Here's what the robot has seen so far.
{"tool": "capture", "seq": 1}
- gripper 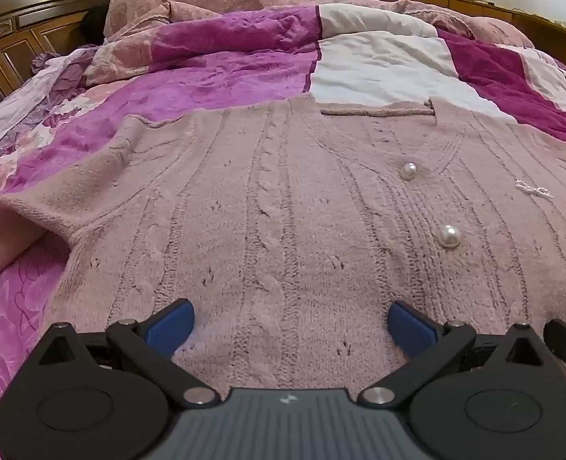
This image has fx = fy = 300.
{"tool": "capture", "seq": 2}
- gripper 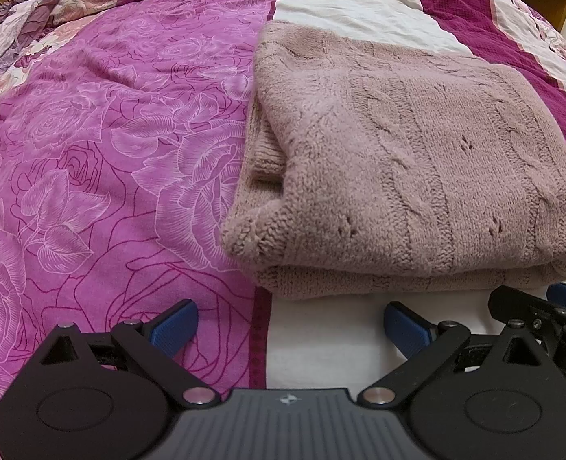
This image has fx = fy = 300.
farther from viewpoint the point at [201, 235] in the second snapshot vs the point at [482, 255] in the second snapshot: the point at [201, 235] in the second snapshot
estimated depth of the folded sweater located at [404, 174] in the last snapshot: 12 centimetres
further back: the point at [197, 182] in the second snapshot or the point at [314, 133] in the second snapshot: the point at [197, 182] in the second snapshot
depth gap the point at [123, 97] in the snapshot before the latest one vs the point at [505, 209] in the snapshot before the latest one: 33 centimetres
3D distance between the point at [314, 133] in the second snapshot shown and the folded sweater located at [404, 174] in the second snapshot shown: 4 centimetres
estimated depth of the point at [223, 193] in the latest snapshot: 18 centimetres
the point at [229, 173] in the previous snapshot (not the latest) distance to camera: 22 centimetres
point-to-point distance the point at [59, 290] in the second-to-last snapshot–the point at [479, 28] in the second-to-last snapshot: 102 centimetres
